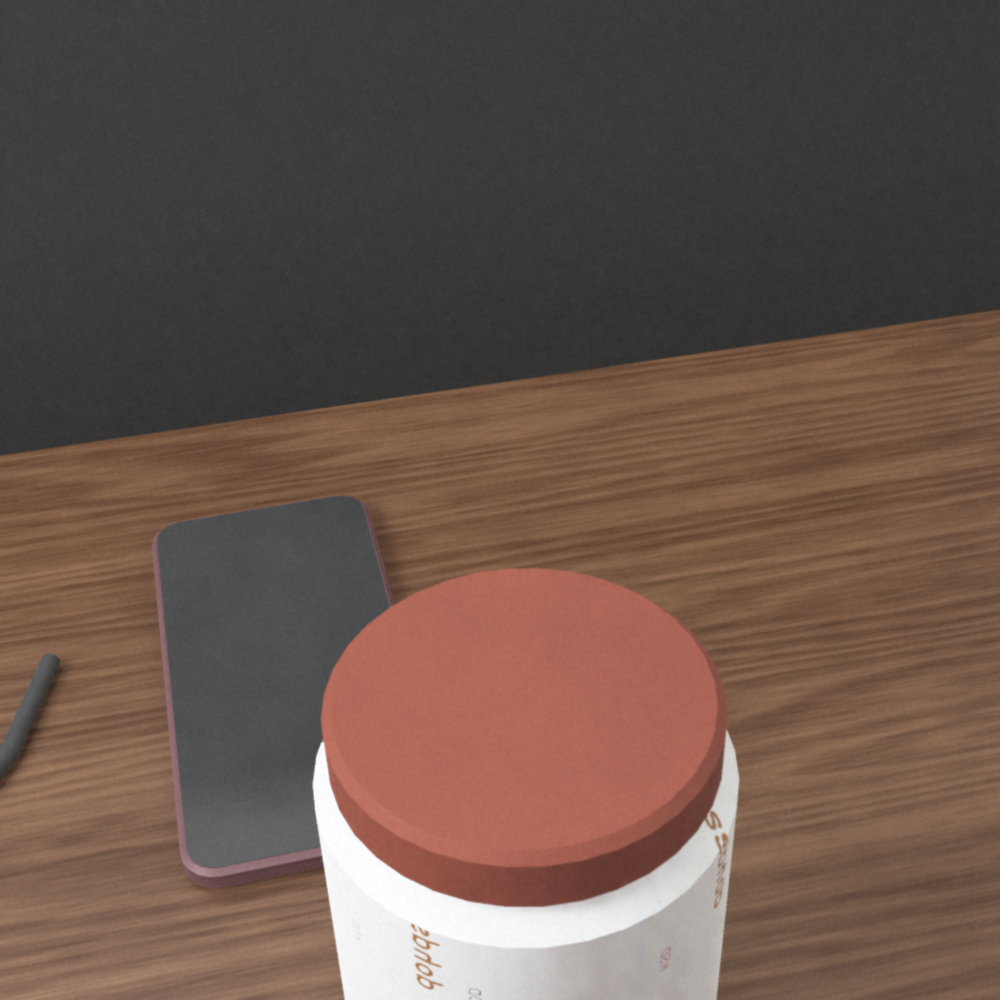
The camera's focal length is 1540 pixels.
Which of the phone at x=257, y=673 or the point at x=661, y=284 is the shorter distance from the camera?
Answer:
phone at x=257, y=673
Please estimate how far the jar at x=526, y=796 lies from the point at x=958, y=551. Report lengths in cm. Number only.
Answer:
31
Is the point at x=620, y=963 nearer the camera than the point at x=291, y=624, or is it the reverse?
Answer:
point at x=620, y=963
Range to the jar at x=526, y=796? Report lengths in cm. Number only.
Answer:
27
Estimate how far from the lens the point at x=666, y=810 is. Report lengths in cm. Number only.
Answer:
26
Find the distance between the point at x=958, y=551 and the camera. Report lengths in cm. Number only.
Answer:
54
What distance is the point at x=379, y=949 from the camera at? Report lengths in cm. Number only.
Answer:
29
